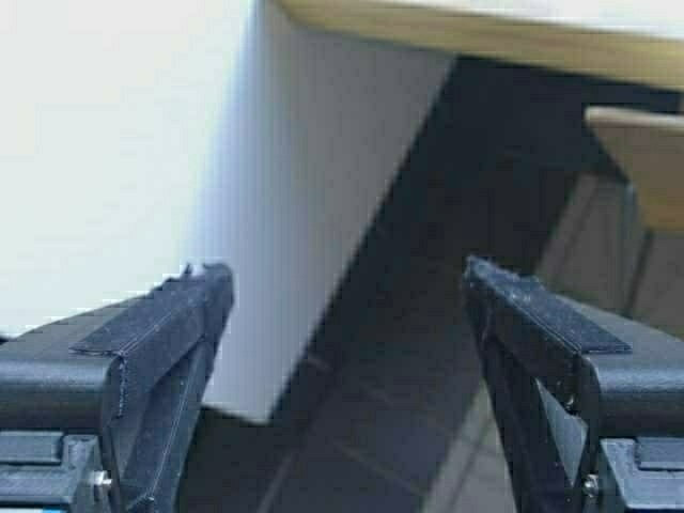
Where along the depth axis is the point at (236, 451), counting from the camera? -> roughly 1.37 m
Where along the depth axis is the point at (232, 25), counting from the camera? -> roughly 0.80 m
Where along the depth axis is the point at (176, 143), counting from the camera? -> roughly 0.80 m
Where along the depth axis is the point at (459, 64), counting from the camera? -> roughly 1.27 m
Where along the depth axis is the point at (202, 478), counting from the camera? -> roughly 1.38 m
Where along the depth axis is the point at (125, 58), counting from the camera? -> roughly 0.71 m
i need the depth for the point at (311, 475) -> roughly 1.28 m
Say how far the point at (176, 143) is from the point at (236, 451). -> roughly 0.78 m
